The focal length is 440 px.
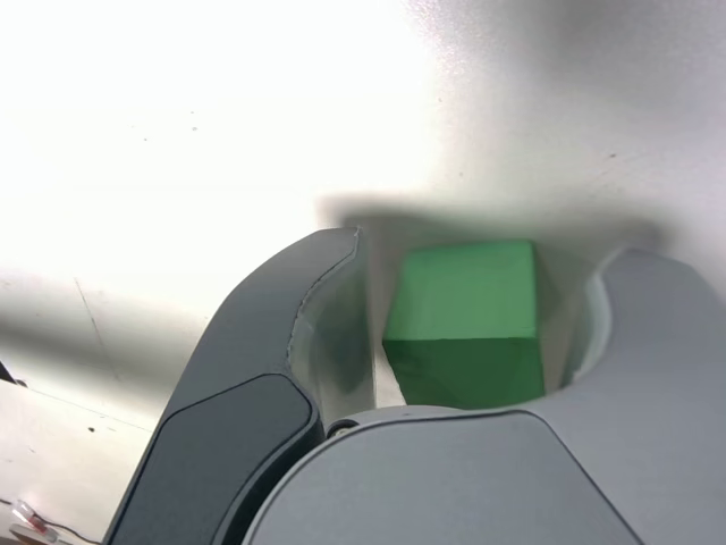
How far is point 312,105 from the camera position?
0.123m

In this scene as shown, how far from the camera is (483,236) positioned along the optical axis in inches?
5.38

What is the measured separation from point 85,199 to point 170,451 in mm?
143

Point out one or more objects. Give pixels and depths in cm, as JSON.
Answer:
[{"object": "green cube", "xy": [467, 298], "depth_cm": 11.9}]

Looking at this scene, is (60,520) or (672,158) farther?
(60,520)

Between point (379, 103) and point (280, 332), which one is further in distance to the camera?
point (379, 103)

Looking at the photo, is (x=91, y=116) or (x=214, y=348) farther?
(x=91, y=116)

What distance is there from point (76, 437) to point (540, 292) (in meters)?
0.377

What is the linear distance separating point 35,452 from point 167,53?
17.45 inches

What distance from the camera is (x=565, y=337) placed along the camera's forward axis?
15.3 cm

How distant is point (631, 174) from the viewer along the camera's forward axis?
11.3 cm

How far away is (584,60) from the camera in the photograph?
10.0cm

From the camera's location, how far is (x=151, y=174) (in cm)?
15.5

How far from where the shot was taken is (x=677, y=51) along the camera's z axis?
95 mm

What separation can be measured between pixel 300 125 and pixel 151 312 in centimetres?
13.2

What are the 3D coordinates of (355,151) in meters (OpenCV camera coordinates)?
(-0.001, -0.035, 0.129)

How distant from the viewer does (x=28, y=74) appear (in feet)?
0.463

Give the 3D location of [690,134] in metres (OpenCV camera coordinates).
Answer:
(0.078, -0.033, 0.104)
